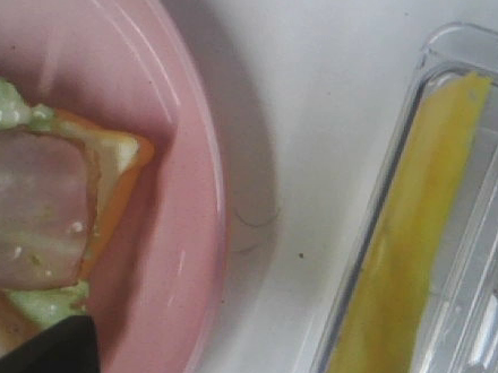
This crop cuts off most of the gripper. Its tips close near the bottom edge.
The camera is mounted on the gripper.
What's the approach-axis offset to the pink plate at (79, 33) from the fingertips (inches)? The pink plate at (79, 33) is 3 in ahead.
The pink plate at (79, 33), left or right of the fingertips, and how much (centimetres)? Roughly 7 cm left for the pink plate at (79, 33).
